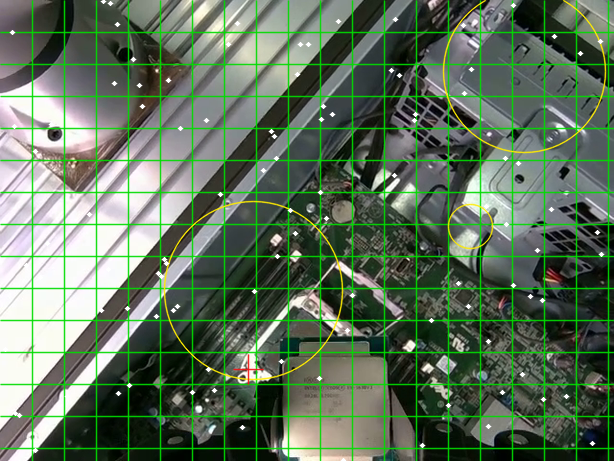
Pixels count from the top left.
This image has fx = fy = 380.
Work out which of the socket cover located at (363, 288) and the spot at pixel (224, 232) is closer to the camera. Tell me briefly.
Going with the spot at pixel (224, 232).
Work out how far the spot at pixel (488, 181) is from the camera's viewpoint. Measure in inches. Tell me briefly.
About 9.5 inches.
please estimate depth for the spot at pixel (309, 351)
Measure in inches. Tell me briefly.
About 6.1 inches.
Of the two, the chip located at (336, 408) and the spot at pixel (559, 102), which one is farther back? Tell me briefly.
I think the spot at pixel (559, 102).
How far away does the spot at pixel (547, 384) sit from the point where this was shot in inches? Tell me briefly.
Maybe 12.0 inches.
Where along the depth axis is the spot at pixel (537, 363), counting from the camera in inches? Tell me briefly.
Maybe 12.1 inches.
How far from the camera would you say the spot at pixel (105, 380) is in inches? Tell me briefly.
It's roughly 9.5 inches from the lens.
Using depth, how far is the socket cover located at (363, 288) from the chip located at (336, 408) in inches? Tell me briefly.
Around 7.1 inches, point to point.
